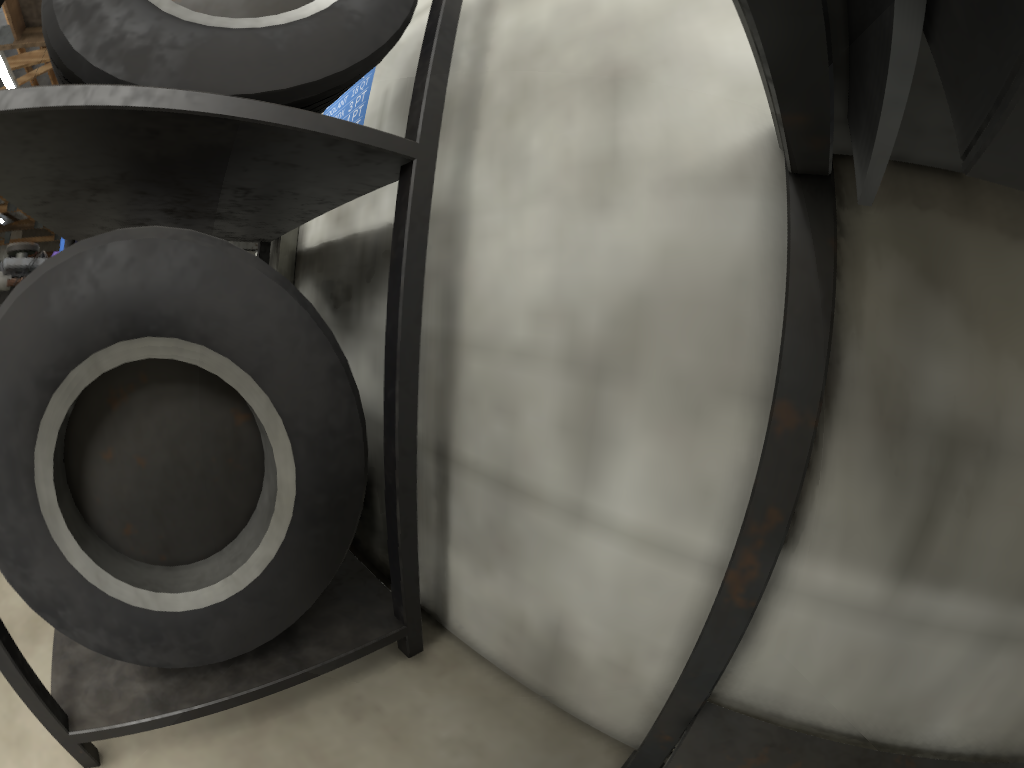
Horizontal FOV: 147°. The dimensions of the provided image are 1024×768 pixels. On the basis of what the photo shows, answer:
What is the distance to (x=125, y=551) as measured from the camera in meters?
0.354

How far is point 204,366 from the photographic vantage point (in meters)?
0.391

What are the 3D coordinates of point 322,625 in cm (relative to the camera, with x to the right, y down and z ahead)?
(-34.5, 44.0, 57.6)

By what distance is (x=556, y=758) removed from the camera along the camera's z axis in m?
0.435

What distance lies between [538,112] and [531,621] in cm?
78.6

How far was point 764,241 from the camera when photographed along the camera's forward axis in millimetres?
322

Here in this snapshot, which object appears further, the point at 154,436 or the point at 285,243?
the point at 285,243

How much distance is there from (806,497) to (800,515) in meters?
0.020

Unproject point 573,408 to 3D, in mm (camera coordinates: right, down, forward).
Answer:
(77, 31, 494)

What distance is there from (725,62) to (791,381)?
0.367 metres

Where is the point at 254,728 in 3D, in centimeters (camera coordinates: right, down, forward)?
(-42.6, 57.0, 38.1)

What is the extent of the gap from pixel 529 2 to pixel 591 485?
786mm

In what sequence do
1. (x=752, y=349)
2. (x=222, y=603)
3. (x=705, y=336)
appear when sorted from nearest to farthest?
(x=752, y=349), (x=705, y=336), (x=222, y=603)

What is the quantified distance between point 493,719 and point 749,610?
1.624ft

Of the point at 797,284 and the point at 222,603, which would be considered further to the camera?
the point at 222,603

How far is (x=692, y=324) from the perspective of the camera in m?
0.385

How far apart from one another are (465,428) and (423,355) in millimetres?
158

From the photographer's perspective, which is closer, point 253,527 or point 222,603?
point 222,603

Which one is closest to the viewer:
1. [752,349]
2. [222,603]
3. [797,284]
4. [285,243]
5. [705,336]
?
[797,284]

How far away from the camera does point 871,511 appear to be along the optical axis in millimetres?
262

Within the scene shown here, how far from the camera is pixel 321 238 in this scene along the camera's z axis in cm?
99.0

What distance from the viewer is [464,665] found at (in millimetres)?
640

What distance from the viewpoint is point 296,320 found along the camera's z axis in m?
0.463
